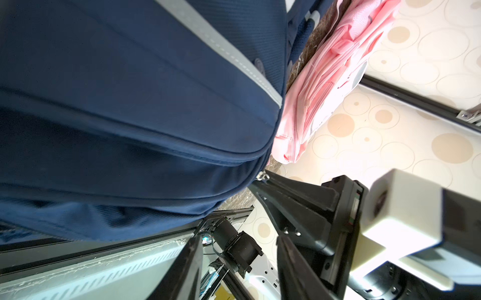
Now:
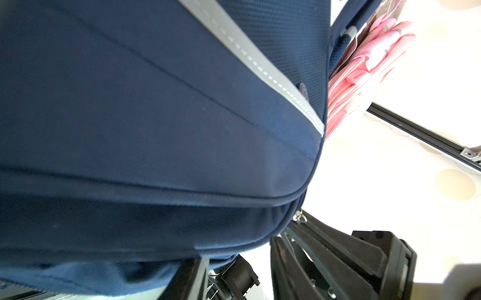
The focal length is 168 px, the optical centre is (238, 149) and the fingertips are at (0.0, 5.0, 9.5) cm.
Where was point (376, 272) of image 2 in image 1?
[329, 208]
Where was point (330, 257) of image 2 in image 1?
[291, 202]
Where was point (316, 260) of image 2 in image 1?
[280, 207]
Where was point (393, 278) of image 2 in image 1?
[345, 209]
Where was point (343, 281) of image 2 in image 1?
[302, 219]
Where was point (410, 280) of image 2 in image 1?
[360, 209]
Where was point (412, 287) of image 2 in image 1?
[361, 214]
